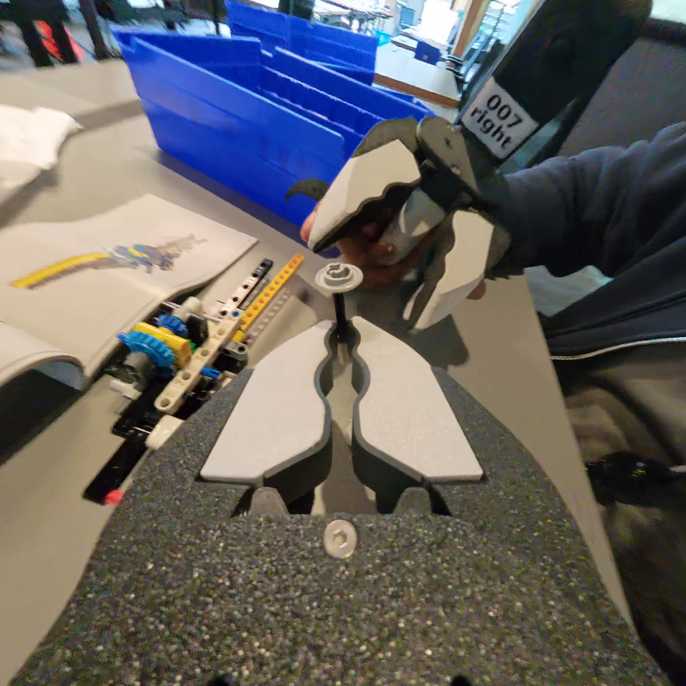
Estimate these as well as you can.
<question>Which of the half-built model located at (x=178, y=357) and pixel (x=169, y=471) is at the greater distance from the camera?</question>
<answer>The half-built model located at (x=178, y=357).</answer>
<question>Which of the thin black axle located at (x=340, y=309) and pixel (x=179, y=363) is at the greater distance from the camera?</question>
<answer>Pixel (x=179, y=363).</answer>
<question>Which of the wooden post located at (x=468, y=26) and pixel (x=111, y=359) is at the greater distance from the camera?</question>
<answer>The wooden post located at (x=468, y=26).</answer>
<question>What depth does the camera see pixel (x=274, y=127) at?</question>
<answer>25.9 cm.</answer>
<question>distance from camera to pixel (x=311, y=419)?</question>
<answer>7.7 cm.</answer>
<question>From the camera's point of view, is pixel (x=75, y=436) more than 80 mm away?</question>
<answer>Yes.</answer>
